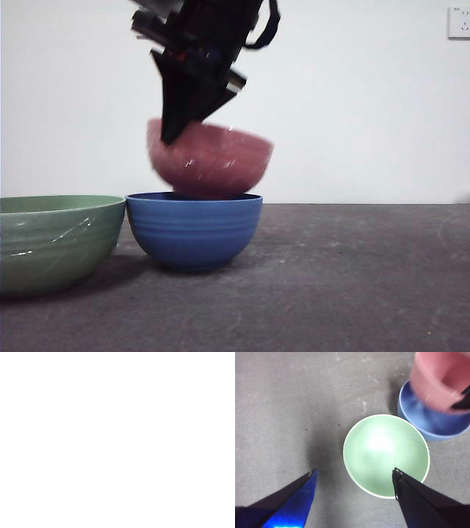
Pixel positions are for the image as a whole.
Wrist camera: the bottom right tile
Should the TCP slide left or right to align with the green bowl near column 385, row 454?
Answer:
Right.
What's the approach distance from the fingertips to the green bowl near column 385, row 454 in millimetres?
Answer:
Roughly 210 millimetres ahead of the tips.
